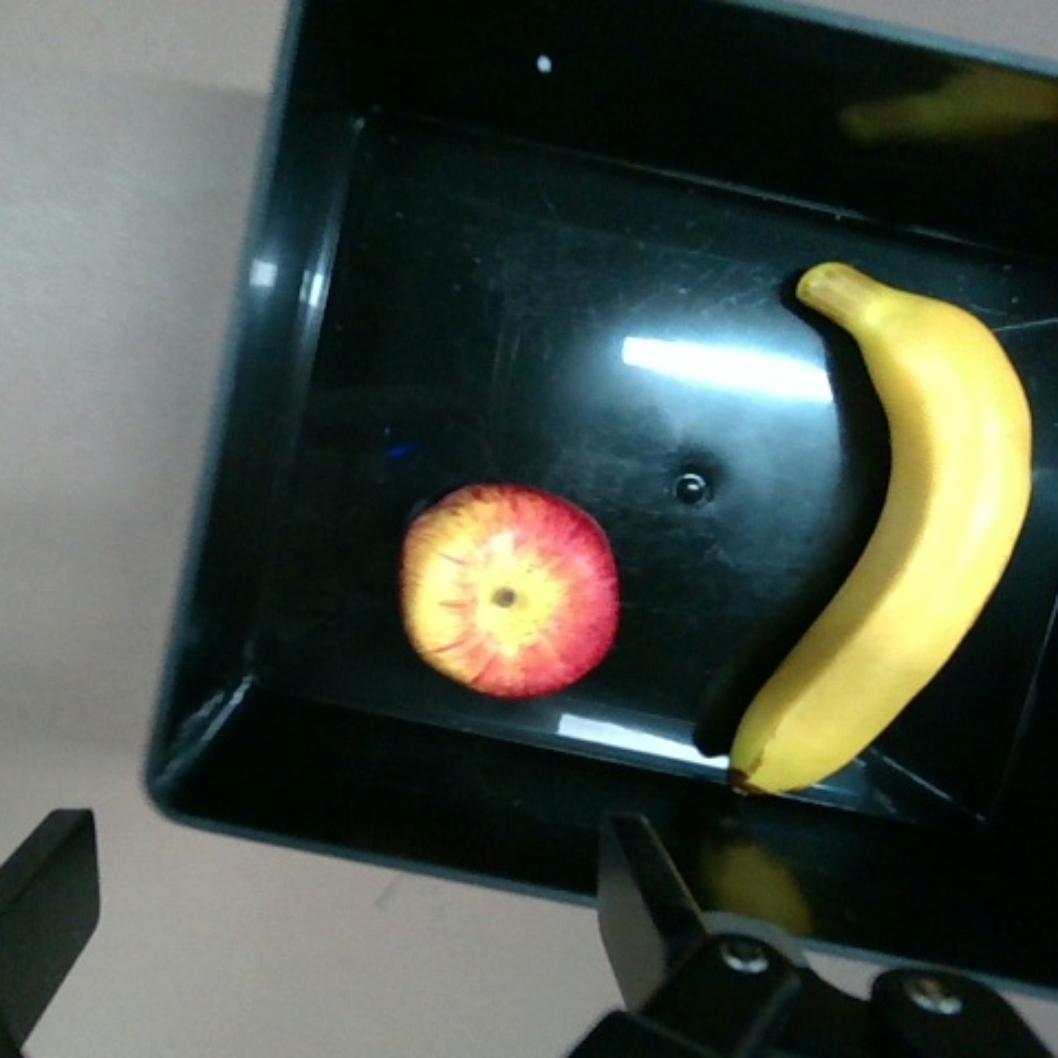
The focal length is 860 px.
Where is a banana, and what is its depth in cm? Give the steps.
Position in the image: (913, 554)
Endpoints: (862, 749), (927, 297)
Apparent size = sqrt((927 - 862)**2 + (749 - 297)**2) = 457 px
Physical size ~ 15.6 cm
Depth = focal length * physical size / apparent size = 860 * 15.6 / 457 = 29.4 cm
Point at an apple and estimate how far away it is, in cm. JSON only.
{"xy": [505, 587], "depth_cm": 25.8}
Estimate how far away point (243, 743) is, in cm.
28.3
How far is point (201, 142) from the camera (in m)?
0.309
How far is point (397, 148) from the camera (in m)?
0.308
